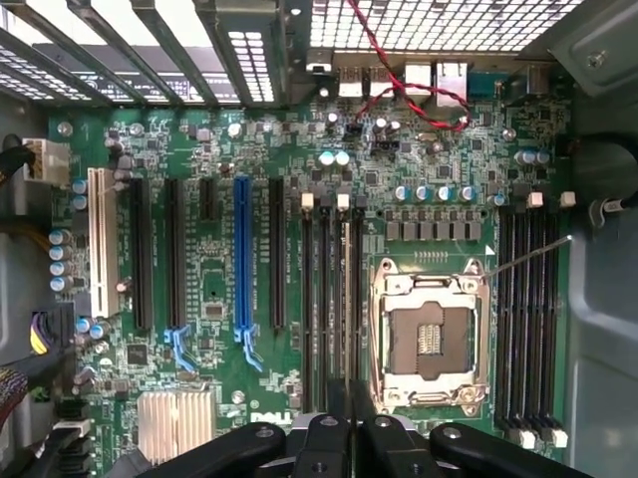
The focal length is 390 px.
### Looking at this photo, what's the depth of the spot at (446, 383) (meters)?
0.248 metres

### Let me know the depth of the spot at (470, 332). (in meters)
0.249 metres

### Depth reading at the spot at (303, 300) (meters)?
0.243 metres

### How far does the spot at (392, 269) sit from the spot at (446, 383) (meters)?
0.081 metres

